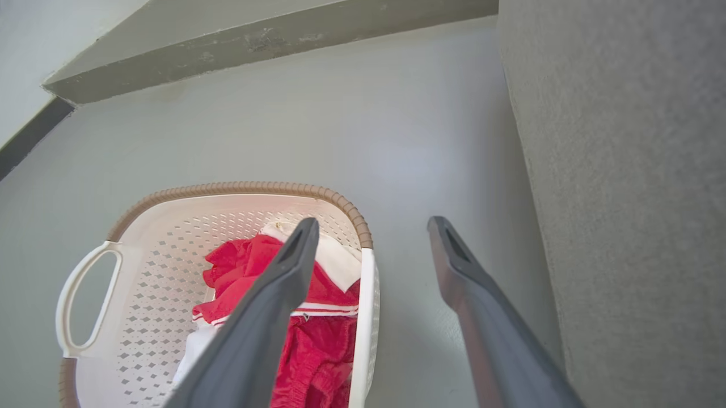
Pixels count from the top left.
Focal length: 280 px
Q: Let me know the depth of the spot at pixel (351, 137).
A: The spot at pixel (351, 137) sits 428 millimeters from the camera.
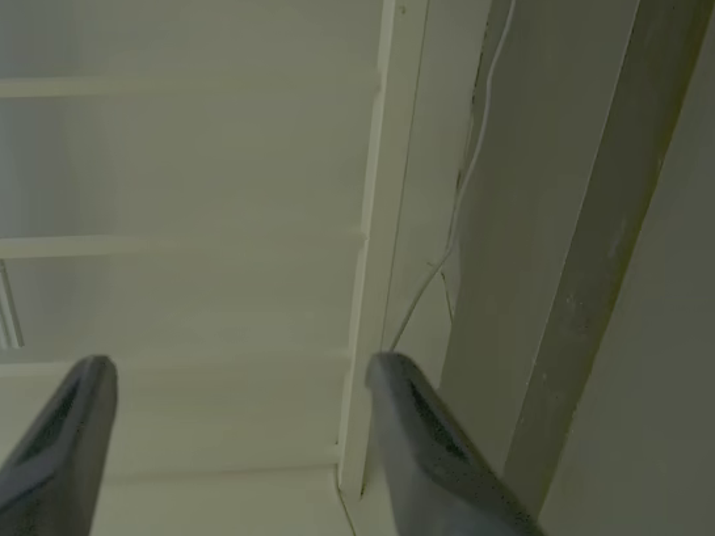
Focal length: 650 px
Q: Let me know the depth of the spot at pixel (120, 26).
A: The spot at pixel (120, 26) sits 848 millimeters from the camera.
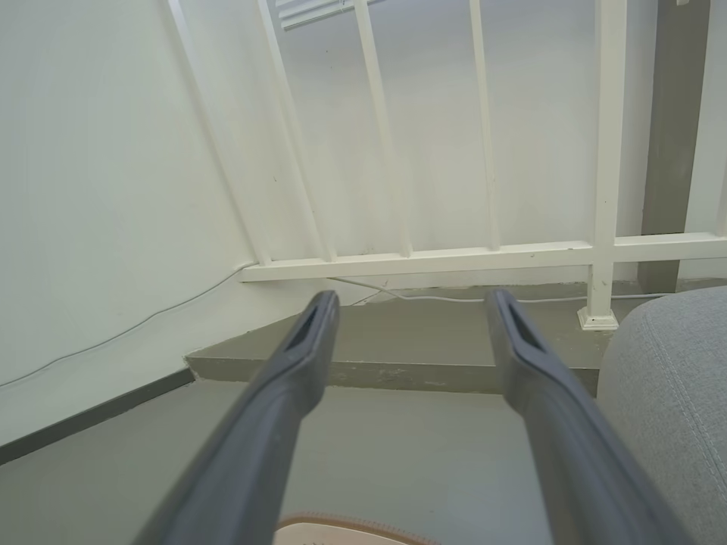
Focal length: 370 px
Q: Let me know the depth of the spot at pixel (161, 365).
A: The spot at pixel (161, 365) sits 986 millimeters from the camera.
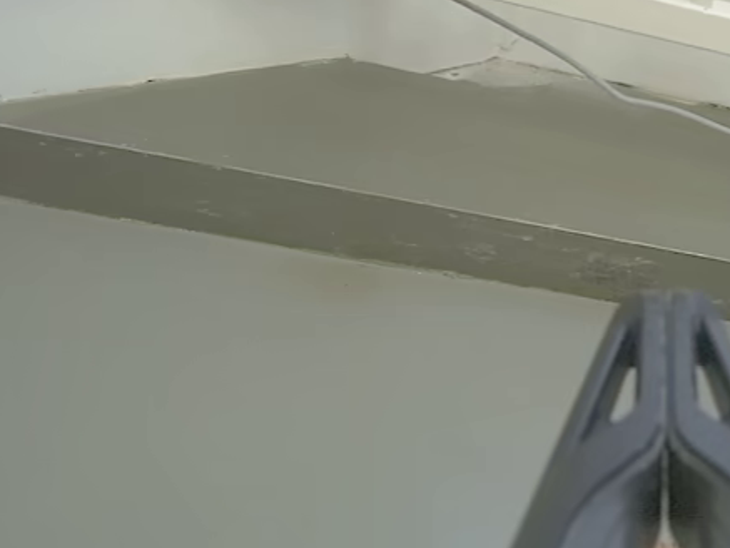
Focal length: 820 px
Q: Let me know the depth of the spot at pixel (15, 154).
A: The spot at pixel (15, 154) sits 793 millimeters from the camera.
